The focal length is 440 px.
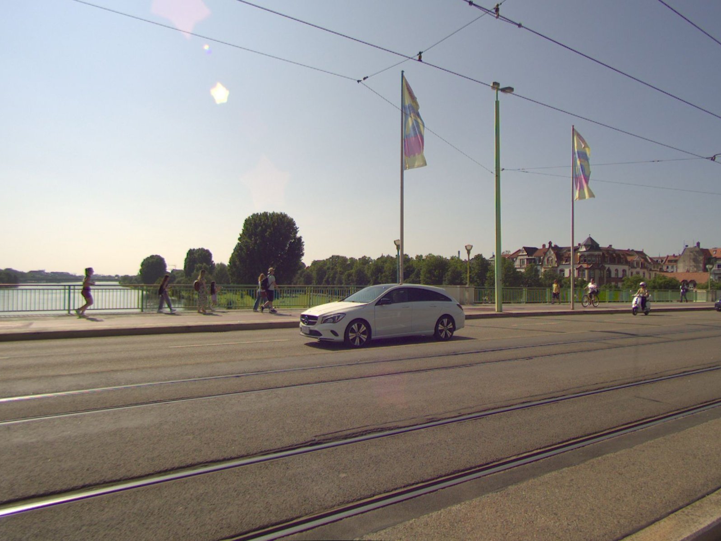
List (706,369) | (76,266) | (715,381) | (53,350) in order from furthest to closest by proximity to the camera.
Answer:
(76,266) > (53,350) > (706,369) > (715,381)

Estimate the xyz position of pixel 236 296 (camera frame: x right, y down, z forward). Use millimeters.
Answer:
(-5583, 1117, 19688)

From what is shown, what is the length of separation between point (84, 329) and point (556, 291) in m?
28.4

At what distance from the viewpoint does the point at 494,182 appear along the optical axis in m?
22.1

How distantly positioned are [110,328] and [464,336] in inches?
389

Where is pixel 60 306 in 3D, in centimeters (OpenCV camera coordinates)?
(-1009, 117, 1450)

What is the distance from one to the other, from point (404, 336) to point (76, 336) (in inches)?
346

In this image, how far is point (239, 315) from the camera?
15.6 meters

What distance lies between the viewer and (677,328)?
13.5m

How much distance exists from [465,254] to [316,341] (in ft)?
60.2

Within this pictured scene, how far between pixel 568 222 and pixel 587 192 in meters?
1.77

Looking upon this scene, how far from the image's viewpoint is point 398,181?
738 inches

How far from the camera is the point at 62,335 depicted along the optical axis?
1164 centimetres

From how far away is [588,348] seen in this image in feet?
30.6

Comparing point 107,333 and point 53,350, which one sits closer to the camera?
point 53,350

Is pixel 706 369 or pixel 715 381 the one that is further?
pixel 706 369

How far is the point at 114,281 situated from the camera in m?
17.0

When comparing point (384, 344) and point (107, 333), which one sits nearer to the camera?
point (384, 344)

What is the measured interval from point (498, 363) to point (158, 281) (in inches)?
558

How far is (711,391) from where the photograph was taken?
5971 millimetres

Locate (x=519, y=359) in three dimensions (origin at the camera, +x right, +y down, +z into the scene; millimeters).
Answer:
(2760, 1493, 7844)

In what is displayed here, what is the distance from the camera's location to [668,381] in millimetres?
6461

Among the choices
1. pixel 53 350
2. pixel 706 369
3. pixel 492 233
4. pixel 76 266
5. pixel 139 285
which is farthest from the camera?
pixel 492 233
